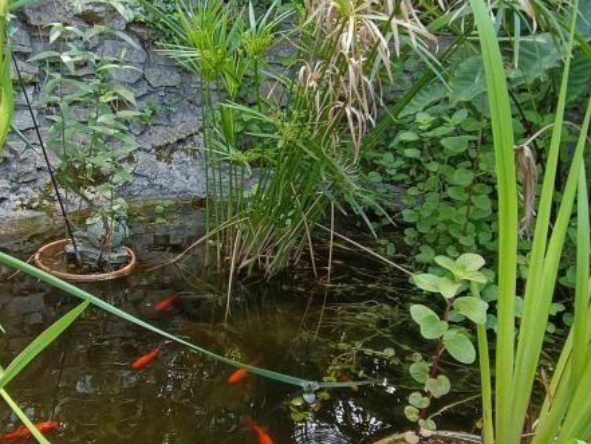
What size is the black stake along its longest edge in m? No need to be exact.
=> 0.5m
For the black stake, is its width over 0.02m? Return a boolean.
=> False
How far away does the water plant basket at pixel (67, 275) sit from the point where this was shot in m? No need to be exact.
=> 1.7m
